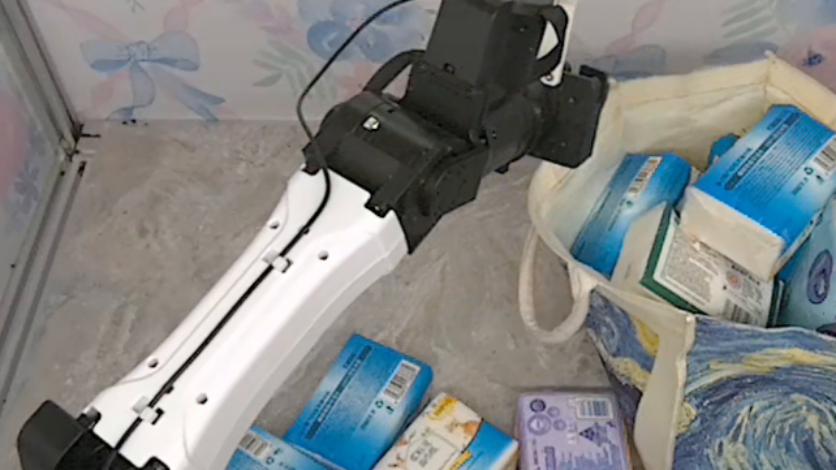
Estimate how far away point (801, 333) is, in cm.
70.0
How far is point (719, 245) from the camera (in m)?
0.828
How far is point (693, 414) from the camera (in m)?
0.801
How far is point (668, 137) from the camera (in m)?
0.941
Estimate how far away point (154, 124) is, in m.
1.259
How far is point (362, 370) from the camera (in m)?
0.936
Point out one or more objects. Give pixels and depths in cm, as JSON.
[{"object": "purple tissue pack", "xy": [573, 432], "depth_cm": 91.1}]
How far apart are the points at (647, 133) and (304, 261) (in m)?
0.515
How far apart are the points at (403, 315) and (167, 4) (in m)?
0.460
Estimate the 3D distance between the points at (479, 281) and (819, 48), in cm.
51.2
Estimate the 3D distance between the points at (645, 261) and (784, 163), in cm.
14.0
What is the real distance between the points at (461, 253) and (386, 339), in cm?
13.6
